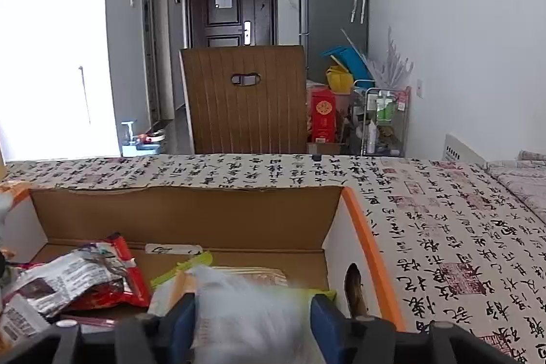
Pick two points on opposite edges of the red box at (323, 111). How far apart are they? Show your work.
Physical size ~ 28.4 cm
Endpoints: (323, 88), (323, 142)
Size in the image = 142 - 88 = 54 px
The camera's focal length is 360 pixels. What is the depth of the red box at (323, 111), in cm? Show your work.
Depth = focal length * physical size / size in the image = 360 * 28.4 / 54 = 189.3 cm
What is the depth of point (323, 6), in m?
2.528
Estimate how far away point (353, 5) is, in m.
2.485
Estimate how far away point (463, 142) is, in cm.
122.7
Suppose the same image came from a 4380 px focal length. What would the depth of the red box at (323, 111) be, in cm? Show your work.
Depth = focal length * physical size / size in the image = 4380 * 28.4 / 54 = 2303.6 cm
